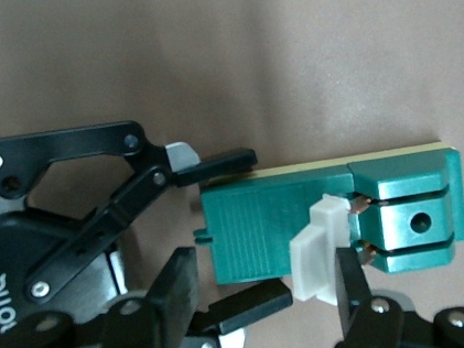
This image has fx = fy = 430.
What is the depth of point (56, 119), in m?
0.212
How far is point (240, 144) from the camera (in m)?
0.217
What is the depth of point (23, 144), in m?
0.164
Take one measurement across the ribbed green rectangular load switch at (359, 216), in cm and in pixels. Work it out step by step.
Actual size ~ 12.6 cm
Edge pixels: (196, 242), (463, 200)
Apparent size = sqrt((463 - 196)**2 + (242 - 200)**2) = 270 px
